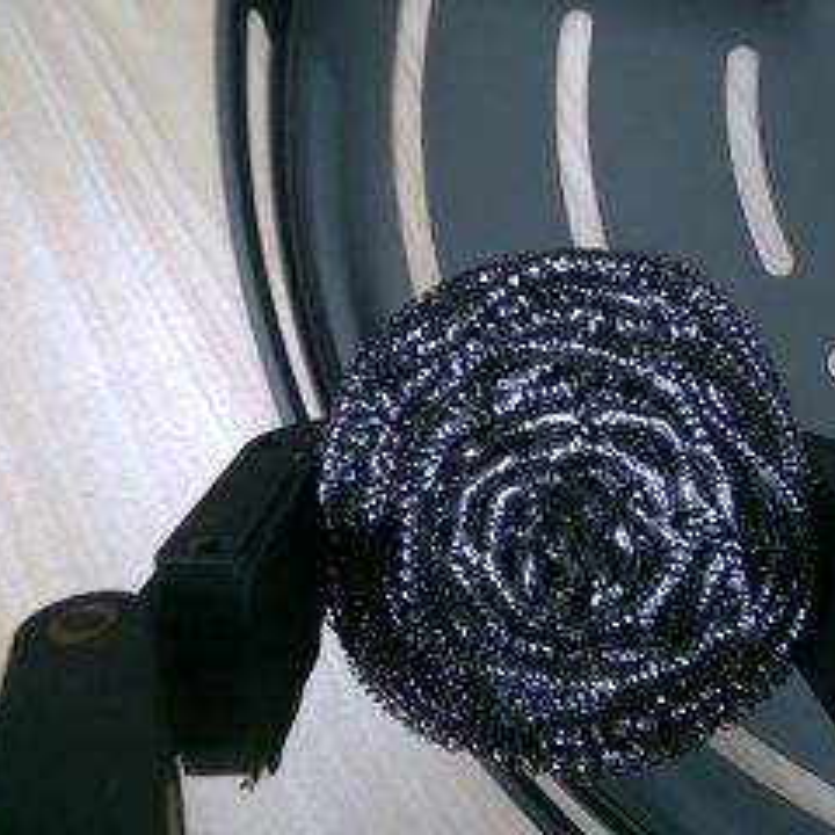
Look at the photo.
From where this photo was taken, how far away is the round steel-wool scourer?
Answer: Roughly 7.6 cm from the viewpoint.
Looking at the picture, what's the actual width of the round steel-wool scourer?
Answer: It measures about 5.1 cm.
